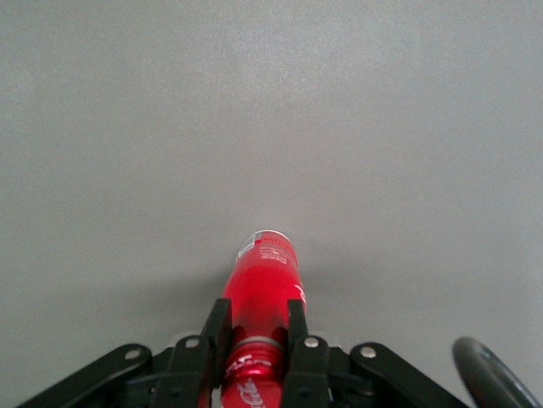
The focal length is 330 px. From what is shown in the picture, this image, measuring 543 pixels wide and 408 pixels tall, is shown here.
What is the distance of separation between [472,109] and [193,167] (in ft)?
0.839

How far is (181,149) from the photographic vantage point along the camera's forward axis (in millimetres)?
285

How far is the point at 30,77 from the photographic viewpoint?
27.1 cm

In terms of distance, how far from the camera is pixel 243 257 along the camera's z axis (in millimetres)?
235

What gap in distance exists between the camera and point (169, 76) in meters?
0.276

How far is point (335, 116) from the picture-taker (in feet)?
0.945

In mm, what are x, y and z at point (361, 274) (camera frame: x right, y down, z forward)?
(81, 66, 308)

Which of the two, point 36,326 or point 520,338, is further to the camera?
point 520,338

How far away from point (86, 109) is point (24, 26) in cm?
7.9

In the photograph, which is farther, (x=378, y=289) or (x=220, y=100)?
(x=378, y=289)

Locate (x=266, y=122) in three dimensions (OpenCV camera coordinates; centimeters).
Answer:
(-0.8, -7.1, 28.6)

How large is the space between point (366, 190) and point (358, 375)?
0.720ft

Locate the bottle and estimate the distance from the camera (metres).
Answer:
(265, 275), 0.188 metres

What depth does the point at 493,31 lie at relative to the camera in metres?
0.286

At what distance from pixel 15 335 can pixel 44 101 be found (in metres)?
0.213

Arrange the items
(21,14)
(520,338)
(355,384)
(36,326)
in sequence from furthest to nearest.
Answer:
(520,338) → (36,326) → (21,14) → (355,384)

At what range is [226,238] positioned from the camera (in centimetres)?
29.7

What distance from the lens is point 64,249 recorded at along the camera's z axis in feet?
0.953
